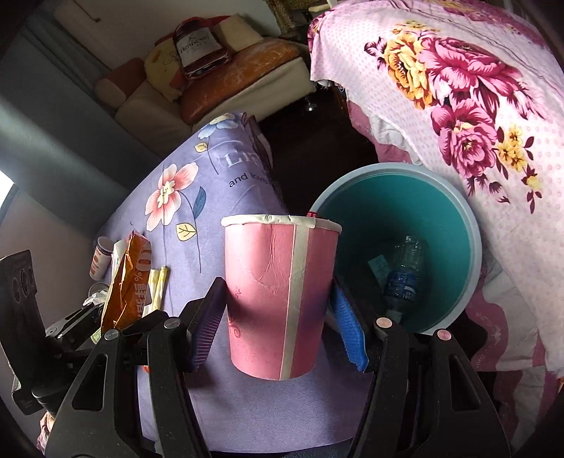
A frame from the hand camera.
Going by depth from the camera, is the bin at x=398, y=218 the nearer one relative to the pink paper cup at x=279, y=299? No
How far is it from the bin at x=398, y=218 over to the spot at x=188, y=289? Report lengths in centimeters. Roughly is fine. 36 cm
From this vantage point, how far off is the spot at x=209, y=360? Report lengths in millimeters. 206 mm
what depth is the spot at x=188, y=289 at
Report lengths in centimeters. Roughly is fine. 26 cm
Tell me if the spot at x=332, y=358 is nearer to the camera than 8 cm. No
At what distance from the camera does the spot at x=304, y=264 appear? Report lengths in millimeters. 96 mm
